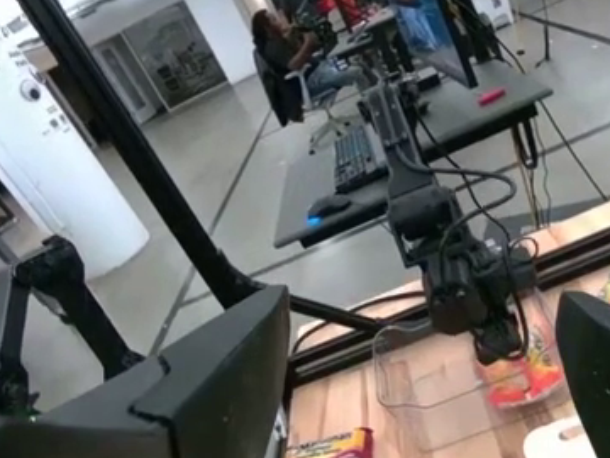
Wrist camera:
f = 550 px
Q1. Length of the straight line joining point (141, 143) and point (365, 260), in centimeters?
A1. 223.3 centimeters

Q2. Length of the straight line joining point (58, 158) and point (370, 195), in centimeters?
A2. 321.8 centimeters

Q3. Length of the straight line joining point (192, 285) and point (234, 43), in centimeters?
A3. 302.1 centimeters

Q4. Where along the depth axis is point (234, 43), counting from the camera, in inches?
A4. 225.0 inches

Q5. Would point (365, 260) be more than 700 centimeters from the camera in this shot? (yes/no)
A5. no

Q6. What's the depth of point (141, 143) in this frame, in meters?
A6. 0.816 meters

